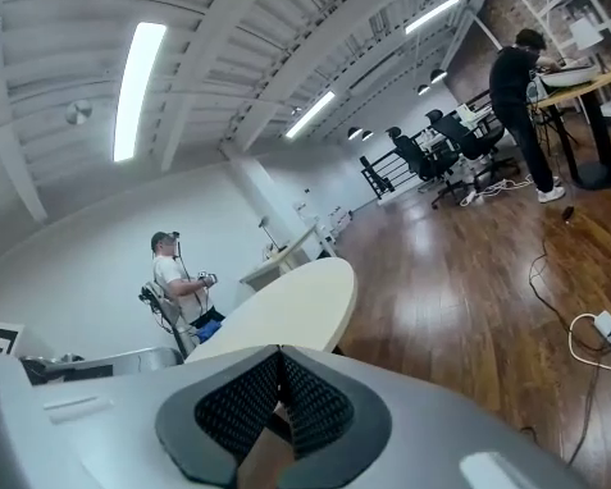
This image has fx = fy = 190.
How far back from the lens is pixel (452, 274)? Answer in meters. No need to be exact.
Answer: Approximately 1.19 meters
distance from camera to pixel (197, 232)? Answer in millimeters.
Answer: Approximately 2226 millimeters
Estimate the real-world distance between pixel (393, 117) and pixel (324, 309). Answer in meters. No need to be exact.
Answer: Approximately 4.76 meters
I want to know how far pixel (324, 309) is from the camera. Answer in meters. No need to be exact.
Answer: Approximately 0.49 meters
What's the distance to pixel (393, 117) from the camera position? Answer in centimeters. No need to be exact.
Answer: Approximately 369 centimeters
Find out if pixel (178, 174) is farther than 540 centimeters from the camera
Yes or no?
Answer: No
